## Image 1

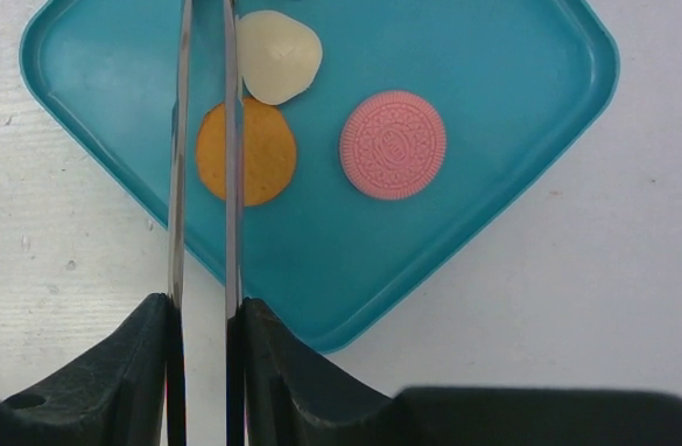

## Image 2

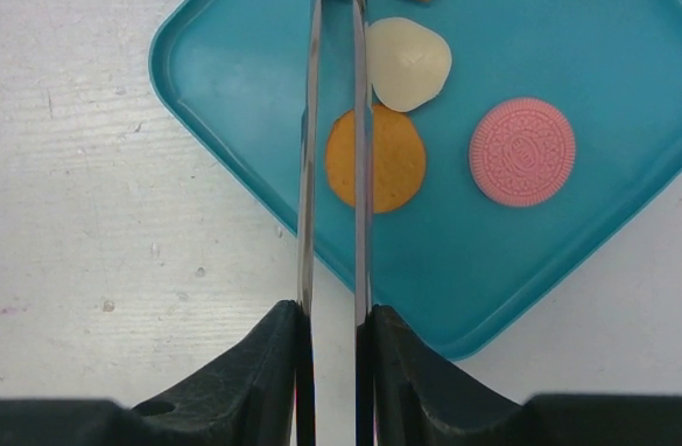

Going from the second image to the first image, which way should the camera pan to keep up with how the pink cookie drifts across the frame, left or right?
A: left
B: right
A

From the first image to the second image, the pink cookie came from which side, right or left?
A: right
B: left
B

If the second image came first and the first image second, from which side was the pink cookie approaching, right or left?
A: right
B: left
A

